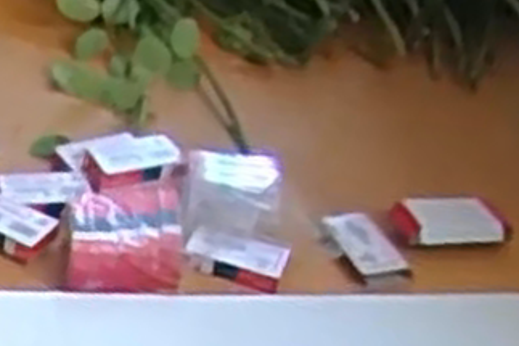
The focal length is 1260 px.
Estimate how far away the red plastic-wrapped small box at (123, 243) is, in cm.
89.3
